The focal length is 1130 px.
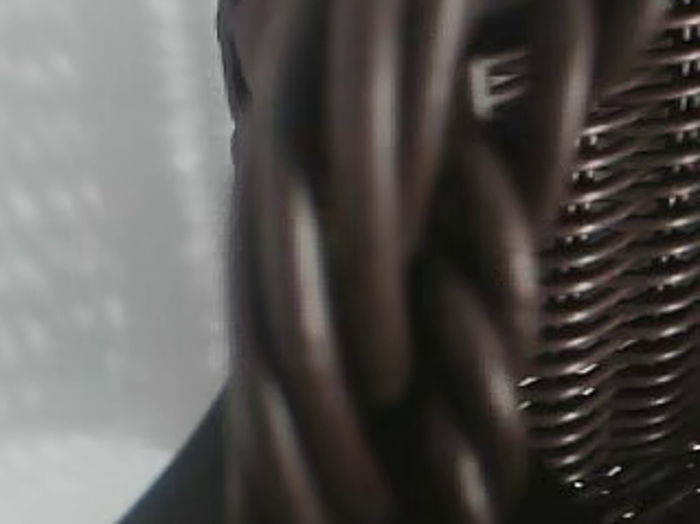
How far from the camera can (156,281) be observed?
0.206 metres

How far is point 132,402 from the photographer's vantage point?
0.698ft

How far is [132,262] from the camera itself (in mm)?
203

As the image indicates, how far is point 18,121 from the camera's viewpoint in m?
0.184

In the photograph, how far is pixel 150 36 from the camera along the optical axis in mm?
189

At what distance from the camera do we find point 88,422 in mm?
210

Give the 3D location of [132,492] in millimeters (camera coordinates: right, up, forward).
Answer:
(-41, -43, 221)

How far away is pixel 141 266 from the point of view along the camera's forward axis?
0.668 feet

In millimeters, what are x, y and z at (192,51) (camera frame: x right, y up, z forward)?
(-27, 36, 194)

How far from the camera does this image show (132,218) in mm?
200

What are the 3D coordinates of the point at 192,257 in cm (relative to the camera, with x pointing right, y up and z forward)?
(-2.9, 0.1, 20.9)

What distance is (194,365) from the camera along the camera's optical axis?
21.7 centimetres
